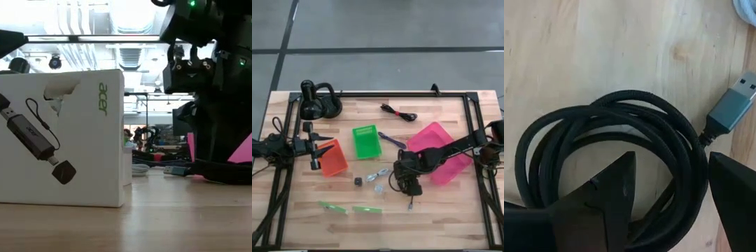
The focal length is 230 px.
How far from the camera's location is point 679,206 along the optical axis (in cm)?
10.9

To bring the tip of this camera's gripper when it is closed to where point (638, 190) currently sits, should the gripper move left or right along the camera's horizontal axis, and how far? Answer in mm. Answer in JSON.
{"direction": "left", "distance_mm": 18}

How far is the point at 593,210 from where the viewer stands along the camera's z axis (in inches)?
2.25

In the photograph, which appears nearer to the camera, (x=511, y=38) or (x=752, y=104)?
(x=752, y=104)

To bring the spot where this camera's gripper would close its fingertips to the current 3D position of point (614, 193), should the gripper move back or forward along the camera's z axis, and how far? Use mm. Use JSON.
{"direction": "back", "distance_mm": 38}

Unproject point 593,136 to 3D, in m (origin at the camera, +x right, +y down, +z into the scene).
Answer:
(-0.018, 0.005, 0.120)

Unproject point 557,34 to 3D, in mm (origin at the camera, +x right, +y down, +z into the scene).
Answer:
(-37, -48, 123)

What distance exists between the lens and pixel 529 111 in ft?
0.417

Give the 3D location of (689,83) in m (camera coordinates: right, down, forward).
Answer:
(0.031, -0.022, 0.116)

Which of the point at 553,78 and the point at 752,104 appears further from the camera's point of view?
the point at 553,78

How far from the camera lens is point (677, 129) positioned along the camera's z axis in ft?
0.360

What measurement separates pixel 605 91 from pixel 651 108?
2.6 centimetres

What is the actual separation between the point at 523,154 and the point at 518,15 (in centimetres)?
7.3

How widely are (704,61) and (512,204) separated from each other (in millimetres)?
128

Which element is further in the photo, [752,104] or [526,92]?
[526,92]

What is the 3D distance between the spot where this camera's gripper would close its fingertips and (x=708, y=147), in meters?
0.022

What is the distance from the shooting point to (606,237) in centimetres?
6.4

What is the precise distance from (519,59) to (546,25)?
0.90 inches

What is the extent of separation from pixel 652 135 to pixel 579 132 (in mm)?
36

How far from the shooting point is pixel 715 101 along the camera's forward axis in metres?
0.114

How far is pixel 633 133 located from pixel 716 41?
64 millimetres

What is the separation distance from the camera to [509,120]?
0.129 meters

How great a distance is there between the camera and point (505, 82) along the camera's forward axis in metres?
0.128

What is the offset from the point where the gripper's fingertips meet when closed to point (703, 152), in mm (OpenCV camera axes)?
(13, -5, 1)

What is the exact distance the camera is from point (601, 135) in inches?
4.69
